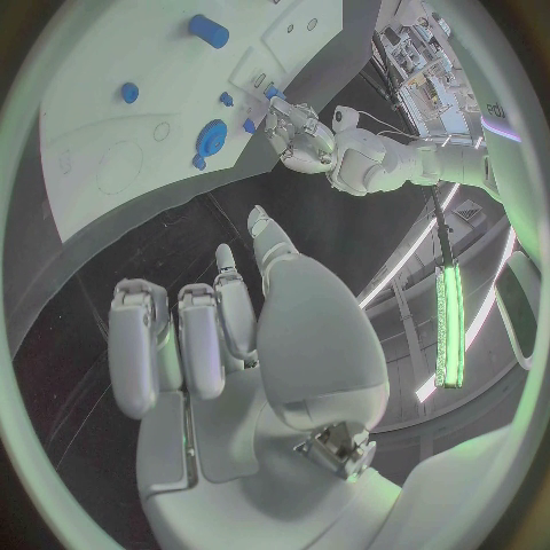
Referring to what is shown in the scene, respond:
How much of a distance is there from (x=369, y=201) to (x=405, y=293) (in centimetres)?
251.3

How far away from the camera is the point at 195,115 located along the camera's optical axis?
0.159 meters

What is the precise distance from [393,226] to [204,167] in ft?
4.775

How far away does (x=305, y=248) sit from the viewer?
3.693 feet

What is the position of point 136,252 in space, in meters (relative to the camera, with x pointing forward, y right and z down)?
(0.575, -0.635, -0.083)

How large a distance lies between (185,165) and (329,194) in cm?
99.6

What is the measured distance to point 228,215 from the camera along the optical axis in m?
0.948

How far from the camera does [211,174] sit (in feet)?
1.123

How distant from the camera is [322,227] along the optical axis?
3.525 feet

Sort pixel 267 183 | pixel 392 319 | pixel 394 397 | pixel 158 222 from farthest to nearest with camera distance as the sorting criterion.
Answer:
1. pixel 392 319
2. pixel 394 397
3. pixel 267 183
4. pixel 158 222

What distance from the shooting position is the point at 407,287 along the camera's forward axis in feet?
7.939

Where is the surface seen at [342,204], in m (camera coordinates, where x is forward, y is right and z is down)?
(1.014, 0.528, -0.408)

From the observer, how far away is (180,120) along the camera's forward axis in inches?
5.78

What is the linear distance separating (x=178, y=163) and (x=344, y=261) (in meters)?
1.232

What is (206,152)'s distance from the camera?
8.99 inches

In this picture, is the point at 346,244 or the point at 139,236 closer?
the point at 139,236

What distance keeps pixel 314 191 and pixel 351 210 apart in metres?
0.314

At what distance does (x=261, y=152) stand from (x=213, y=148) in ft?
1.037

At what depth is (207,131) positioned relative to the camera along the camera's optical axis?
19.5 centimetres

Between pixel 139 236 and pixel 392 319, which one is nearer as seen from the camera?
pixel 139 236

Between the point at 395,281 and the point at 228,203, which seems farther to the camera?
the point at 395,281

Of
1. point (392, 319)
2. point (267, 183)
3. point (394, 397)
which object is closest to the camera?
point (267, 183)

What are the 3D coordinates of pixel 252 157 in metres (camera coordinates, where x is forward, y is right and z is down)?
(0.462, -0.057, -0.315)
